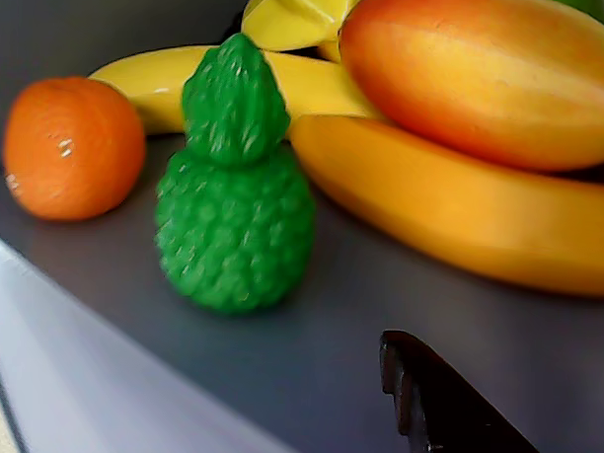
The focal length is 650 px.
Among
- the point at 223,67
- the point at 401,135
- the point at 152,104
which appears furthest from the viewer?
the point at 152,104

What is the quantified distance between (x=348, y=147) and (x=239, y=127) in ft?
0.239

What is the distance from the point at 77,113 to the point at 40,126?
13 millimetres

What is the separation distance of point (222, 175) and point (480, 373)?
0.078m

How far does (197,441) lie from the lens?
0.494ft

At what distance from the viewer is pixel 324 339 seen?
0.166 meters

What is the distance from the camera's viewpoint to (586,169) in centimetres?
18.0

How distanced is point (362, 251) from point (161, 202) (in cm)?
6.8

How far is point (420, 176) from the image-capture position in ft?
0.615

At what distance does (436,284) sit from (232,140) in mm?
77

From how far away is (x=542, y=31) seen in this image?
170 millimetres

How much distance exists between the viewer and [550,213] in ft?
0.546

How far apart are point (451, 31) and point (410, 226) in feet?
0.187

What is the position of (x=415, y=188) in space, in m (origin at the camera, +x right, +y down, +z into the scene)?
(0.033, -0.011, 0.187)

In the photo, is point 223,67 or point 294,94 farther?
point 294,94

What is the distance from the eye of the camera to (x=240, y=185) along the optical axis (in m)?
0.150

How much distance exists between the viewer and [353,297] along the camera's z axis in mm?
181

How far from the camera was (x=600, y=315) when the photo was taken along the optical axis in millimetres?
171

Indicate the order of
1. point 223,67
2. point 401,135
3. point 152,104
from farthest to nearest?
point 152,104
point 401,135
point 223,67

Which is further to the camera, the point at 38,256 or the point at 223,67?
the point at 38,256

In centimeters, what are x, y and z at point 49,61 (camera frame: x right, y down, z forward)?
(-13.3, -8.7, 33.4)

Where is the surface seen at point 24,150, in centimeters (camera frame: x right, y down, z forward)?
(-9.2, -2.5, 21.0)

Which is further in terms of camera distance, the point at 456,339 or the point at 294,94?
the point at 294,94
